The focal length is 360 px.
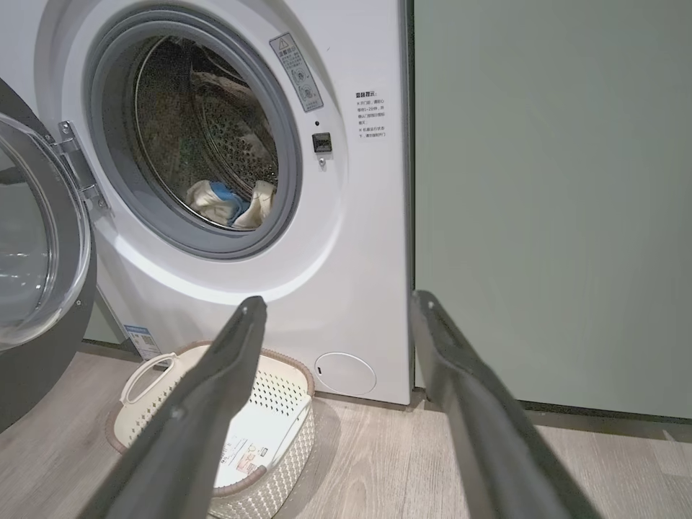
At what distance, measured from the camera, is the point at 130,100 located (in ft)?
1.68

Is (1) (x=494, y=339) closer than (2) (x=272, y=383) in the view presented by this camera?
Yes

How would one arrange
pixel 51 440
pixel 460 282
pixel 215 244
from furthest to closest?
pixel 51 440, pixel 215 244, pixel 460 282

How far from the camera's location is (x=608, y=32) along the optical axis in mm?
290

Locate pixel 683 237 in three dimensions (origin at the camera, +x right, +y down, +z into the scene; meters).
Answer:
(0.355, -0.023, 0.362)

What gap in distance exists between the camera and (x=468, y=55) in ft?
1.06

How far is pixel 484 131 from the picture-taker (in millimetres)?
354

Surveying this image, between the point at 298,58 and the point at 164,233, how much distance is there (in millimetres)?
354

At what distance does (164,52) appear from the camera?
49.2cm

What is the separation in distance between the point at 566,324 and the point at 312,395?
0.35m

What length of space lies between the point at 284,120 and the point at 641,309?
18.88 inches

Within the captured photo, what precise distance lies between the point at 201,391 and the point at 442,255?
39.7cm

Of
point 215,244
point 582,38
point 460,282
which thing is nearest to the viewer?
point 582,38

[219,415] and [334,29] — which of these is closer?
[219,415]

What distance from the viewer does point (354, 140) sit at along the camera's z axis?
15.31 inches

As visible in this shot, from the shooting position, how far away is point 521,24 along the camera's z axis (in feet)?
0.99

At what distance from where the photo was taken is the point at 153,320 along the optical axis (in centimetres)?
67.1

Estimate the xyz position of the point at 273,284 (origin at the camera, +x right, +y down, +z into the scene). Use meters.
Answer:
(-0.115, 0.040, 0.554)

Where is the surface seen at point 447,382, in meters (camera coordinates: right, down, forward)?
(0.022, 0.027, 0.078)

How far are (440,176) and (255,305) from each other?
0.34m

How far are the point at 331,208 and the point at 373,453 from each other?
0.40 meters

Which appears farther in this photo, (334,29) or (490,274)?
(490,274)

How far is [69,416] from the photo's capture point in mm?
715
